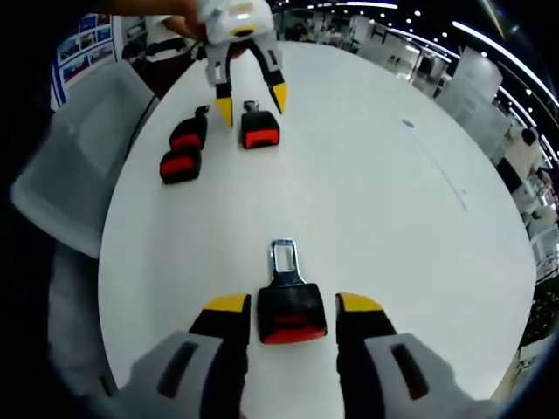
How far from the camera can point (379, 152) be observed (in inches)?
10.25

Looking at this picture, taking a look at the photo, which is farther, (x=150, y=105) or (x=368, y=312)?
(x=150, y=105)

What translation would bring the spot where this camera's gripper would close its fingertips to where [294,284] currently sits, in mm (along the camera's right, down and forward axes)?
(3, -7, 11)

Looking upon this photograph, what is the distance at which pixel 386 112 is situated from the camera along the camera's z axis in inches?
14.14

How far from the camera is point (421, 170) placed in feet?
0.828

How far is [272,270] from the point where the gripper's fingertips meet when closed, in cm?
3.7

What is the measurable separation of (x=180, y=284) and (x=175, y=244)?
4.1cm

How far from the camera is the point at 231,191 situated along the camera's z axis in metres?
0.199

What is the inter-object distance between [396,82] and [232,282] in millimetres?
1052

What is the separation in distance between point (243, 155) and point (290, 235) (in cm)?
12.6

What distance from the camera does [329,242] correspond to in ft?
0.578

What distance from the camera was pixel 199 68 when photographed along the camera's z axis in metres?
0.511

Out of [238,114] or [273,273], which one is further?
[238,114]

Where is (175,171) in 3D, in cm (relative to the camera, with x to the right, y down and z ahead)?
(-12.7, -4.9, 18.4)

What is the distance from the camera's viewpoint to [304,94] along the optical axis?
13.83 inches

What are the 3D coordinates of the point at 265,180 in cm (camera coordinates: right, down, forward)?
(-2.2, -3.9, 21.1)

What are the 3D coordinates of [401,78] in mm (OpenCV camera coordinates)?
(721, -840, 744)

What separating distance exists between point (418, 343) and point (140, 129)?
20.02 inches

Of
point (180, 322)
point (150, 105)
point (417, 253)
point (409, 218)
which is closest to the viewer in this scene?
point (180, 322)

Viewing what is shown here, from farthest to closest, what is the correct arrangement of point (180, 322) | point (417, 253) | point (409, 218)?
point (409, 218) → point (417, 253) → point (180, 322)

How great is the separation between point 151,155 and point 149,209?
11.2cm

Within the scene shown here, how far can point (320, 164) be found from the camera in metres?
0.231

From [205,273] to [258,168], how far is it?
0.134 m

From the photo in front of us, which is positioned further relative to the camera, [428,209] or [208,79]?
[428,209]

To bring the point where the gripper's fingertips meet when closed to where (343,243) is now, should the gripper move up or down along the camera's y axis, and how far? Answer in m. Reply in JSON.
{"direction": "up", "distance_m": 0.032}

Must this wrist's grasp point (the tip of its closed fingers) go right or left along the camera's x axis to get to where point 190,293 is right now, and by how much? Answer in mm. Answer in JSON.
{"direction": "left", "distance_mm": 89}

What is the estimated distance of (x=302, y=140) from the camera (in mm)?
254
